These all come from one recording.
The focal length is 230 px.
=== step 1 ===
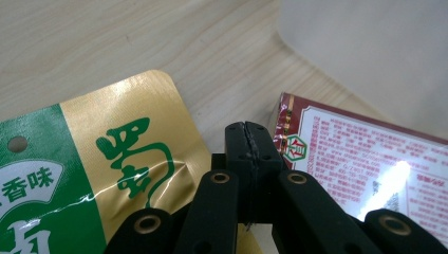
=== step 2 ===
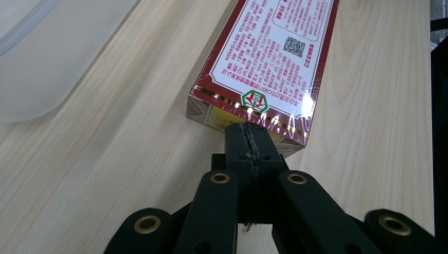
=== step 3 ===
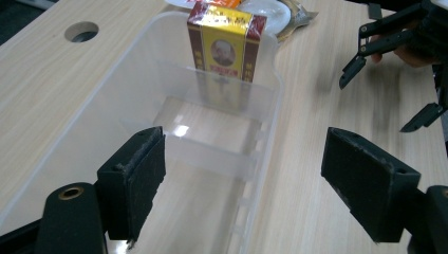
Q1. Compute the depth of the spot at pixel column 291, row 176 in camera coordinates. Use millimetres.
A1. 246 millimeters.

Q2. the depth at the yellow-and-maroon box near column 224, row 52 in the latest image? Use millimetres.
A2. 198 millimeters.

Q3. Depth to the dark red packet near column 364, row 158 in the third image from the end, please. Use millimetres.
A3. 107 millimeters.

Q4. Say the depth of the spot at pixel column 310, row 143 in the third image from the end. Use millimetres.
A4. 108 millimeters.

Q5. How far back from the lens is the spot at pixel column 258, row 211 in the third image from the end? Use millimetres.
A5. 79 millimeters.

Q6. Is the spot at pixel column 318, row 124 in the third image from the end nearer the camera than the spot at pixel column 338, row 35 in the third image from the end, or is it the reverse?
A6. The spot at pixel column 318, row 124 in the third image from the end.

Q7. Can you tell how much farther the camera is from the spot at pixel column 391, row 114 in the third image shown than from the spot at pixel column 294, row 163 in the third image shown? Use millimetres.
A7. 39 millimeters.

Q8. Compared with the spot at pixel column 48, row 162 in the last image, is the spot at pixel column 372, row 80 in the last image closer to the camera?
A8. No.

